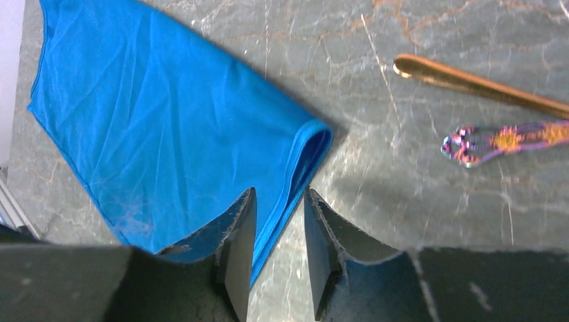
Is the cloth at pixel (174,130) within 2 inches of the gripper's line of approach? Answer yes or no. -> no
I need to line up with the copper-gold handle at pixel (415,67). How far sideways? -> 7.4 centimeters to the right or so.
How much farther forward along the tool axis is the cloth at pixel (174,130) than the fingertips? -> Approx. 11.1 centimeters.
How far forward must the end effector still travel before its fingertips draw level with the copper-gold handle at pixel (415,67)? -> 5.7 centimeters in the pointing direction.
